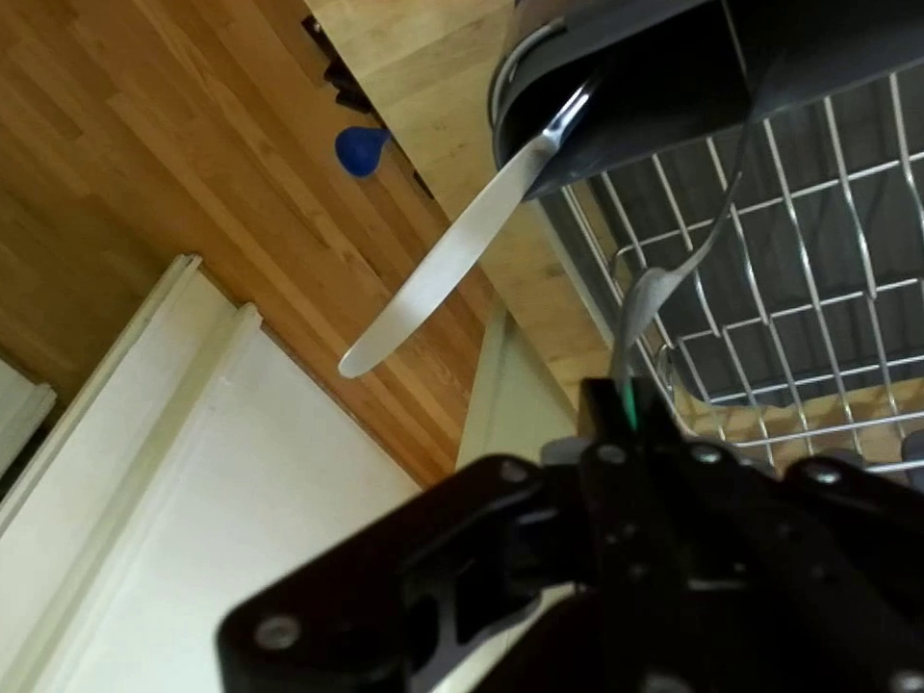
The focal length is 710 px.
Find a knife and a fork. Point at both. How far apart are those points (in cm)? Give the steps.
Knife: pixel (451, 252), depth: about 30.1 cm
Fork: pixel (652, 286), depth: about 18.4 cm
Offset across the image: about 6.3 cm
Depth offset = 30.1 - 18.4 = 11.7 cm
Straight-line distance = sqrt(offset across the image^2 + depth offset^2) = sqrt(6.3^2 + 11.7^2) = 13.3 cm
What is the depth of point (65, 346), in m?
2.131
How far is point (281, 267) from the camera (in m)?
1.787
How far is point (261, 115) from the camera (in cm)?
150.0
